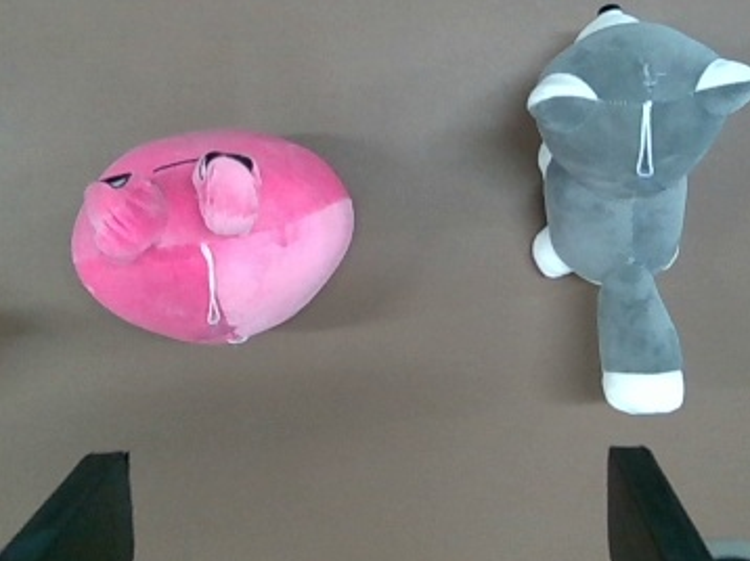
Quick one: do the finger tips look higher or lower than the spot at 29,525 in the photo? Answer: higher
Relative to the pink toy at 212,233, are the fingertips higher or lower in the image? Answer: lower
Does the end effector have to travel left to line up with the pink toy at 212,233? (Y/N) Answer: Y
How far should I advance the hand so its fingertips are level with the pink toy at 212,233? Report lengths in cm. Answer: 32.4 centimetres
